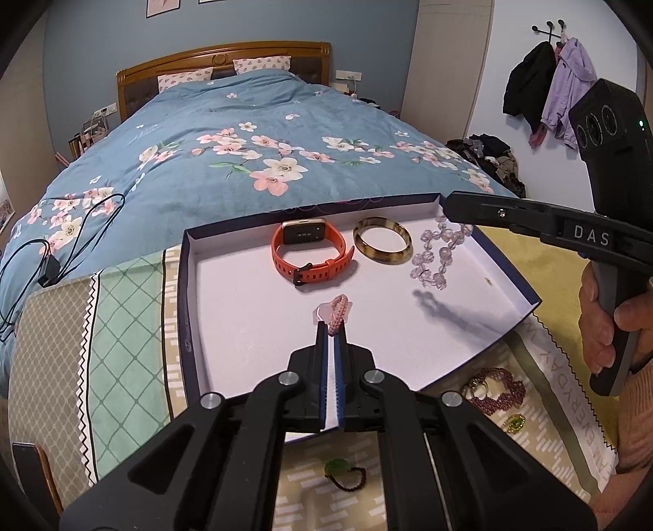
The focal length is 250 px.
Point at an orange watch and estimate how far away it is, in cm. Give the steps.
Pixel: (300, 231)
Edge pixels: (281, 224), (334, 276)
Apparent size = √((334 - 281)² + (276 - 224)²) = 74 px
Actual size ≈ 6.7 cm
Distance from the camera = focal length × actual size / apparent size = 250 × 6.7 / 74 = 22.6 cm
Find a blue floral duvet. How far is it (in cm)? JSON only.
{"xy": [194, 163], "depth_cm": 43.9}
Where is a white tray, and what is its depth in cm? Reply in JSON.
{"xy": [243, 317], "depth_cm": 18.1}
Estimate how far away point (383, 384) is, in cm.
7.4
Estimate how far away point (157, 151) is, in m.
0.538
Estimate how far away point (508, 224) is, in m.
0.115
